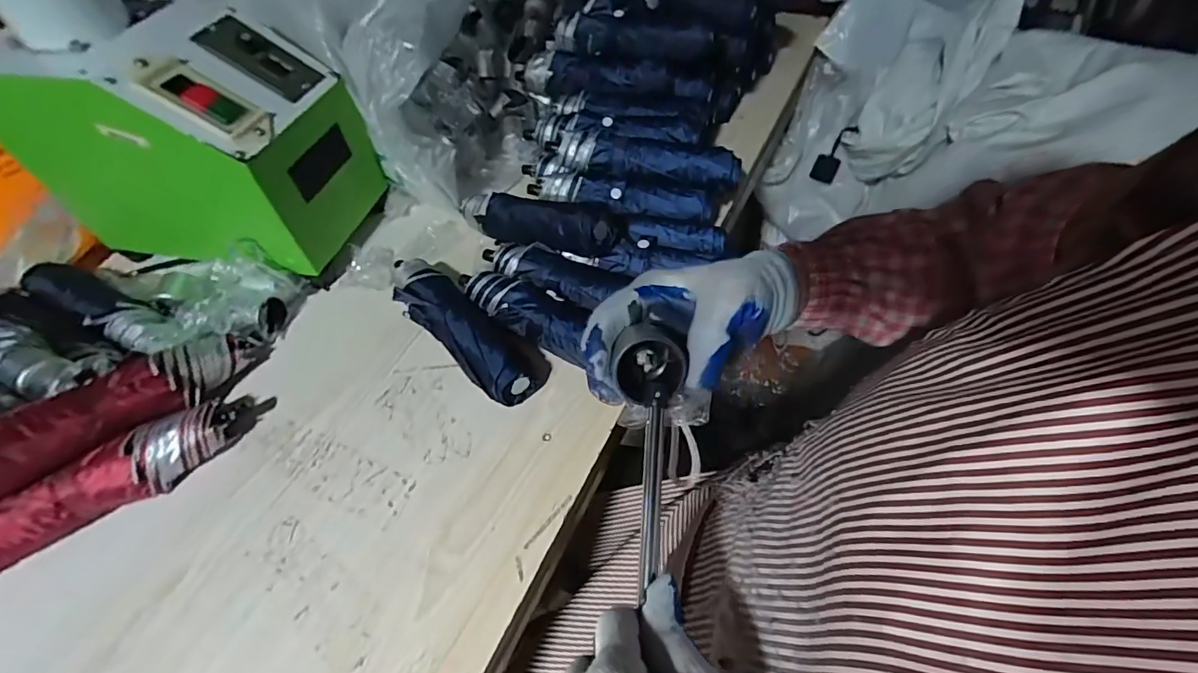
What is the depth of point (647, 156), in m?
0.57
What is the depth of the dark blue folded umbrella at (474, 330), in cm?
51.6
